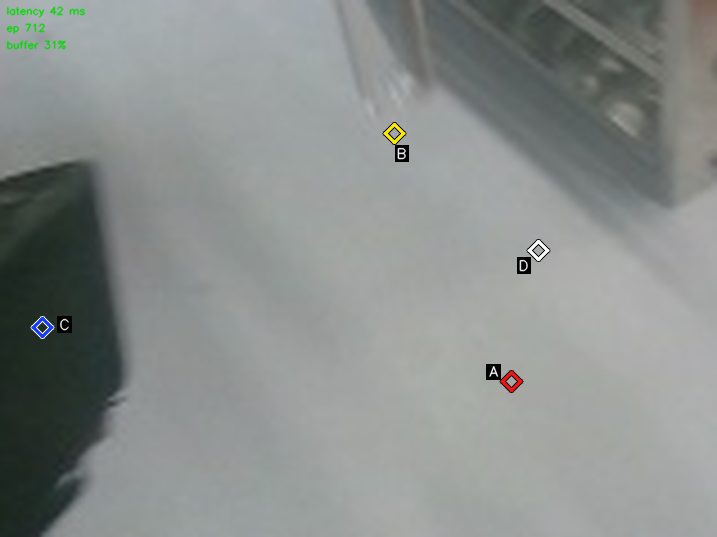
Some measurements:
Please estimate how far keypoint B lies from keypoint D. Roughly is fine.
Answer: 6cm.
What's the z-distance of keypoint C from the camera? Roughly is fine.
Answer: 8cm.
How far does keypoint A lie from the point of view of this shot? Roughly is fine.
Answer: 22cm.
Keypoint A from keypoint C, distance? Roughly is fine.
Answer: 16cm.
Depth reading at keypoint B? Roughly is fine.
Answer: 29cm.
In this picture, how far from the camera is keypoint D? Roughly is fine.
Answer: 25cm.
